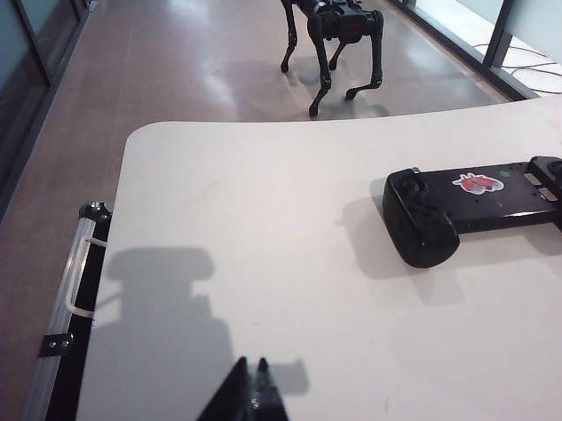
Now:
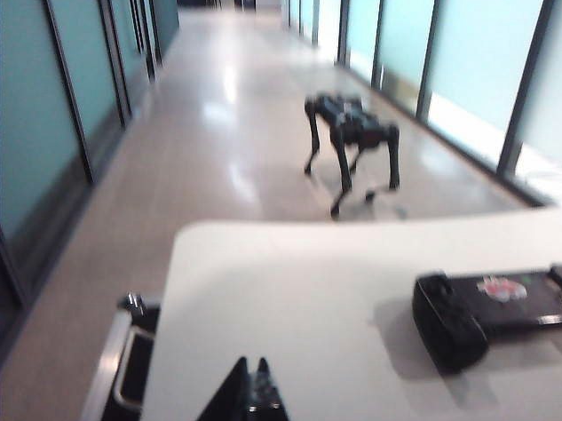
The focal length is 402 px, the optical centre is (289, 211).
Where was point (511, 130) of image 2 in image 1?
[501, 22]
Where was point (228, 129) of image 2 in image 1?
[196, 20]
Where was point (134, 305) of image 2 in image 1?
[97, 211]
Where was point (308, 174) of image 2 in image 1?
[285, 72]
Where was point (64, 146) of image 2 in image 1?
[11, 43]
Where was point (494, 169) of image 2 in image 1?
[480, 63]
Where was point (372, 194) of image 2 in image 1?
[353, 92]
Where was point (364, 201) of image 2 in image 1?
[344, 99]
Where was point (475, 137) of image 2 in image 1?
[464, 27]
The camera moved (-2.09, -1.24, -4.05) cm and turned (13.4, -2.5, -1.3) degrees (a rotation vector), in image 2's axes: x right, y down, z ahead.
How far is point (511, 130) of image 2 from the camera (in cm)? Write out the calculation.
Match in image 1: (501, 22)
Lens distortion: small
Corrected for the turn = (501, 22) rotated by (-13.4, 2.5, 1.3) degrees = (510, 129)
Parallax in x = 510 - 511 = -1 px, too small to triangulate
Depth by eye ≈ 223.4 cm
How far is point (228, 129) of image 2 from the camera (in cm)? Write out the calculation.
Match in image 1: (196, 20)
Lens distortion: small
Corrected for the turn = (196, 20) rotated by (-13.4, 2.5, 1.3) degrees = (224, 125)
Parallax in x = 224 - 228 = -4 px, too small to triangulate
Depth by eye ≈ 311.9 cm
